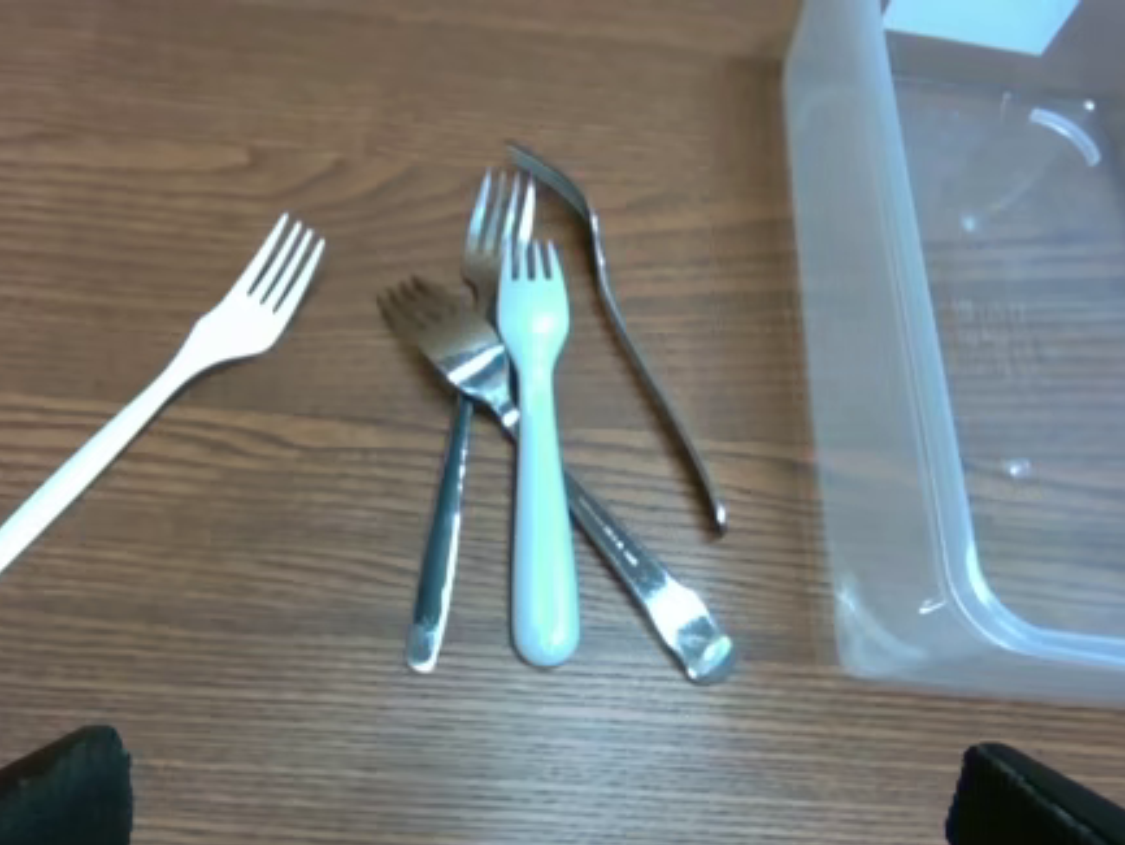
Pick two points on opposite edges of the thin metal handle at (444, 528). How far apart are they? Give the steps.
Physical span ~ 9.7 cm
Edges: (420, 672), (467, 400)
Span in the image = sqrt((467 - 420)**2 + (672 - 400)**2) = 276 px
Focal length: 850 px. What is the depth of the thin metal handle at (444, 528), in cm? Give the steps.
Depth = focal length * physical span / span in the image = 850 * 9.7 / 276 = 29.9 cm
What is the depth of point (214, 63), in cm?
37.0
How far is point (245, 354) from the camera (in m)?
0.307
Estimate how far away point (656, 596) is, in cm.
28.7
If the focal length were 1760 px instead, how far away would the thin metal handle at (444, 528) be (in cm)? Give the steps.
Depth = focal length * physical span / span in the image = 1760 * 9.7 / 276 = 61.9 cm
